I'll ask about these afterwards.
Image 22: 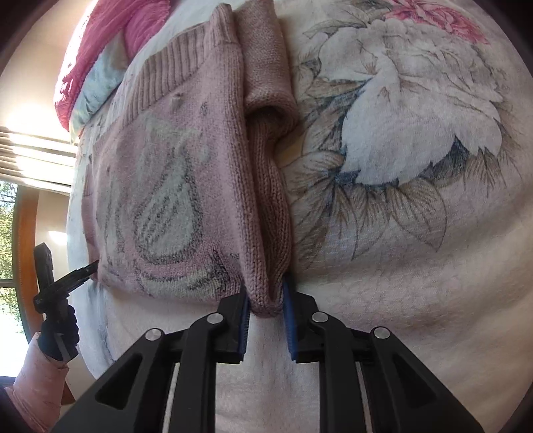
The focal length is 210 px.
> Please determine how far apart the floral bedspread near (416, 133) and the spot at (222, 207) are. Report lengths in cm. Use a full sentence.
The distance separating the floral bedspread near (416, 133) and the spot at (222, 207) is roughly 11.2 cm.
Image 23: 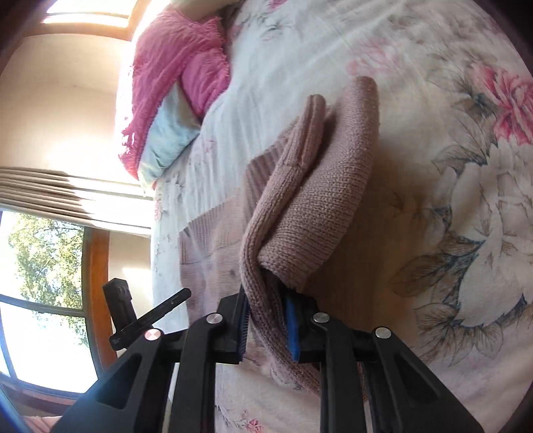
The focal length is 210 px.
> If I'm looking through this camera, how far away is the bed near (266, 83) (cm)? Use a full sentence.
From the lens, the bed near (266, 83) is about 26.4 cm away.
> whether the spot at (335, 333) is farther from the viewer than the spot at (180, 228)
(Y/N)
N
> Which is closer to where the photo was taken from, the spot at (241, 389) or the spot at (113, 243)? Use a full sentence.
Of the spot at (241, 389) and the spot at (113, 243), the lower depth value goes to the spot at (241, 389).
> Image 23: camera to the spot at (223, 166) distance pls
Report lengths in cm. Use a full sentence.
Judging by eye, the spot at (223, 166) is 35.7 cm from the camera.
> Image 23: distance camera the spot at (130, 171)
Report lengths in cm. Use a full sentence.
From the lens, the spot at (130, 171) is about 72.9 cm away.
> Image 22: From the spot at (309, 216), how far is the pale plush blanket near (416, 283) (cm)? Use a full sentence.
The actual distance between the spot at (309, 216) and the pale plush blanket near (416, 283) is close to 6.3 cm.
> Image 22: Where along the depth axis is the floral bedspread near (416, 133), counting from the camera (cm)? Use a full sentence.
In camera coordinates, the floral bedspread near (416, 133) has a depth of 7.2 cm.
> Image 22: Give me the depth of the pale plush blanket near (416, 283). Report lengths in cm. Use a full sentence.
The distance from the camera to the pale plush blanket near (416, 283) is 7.4 cm.
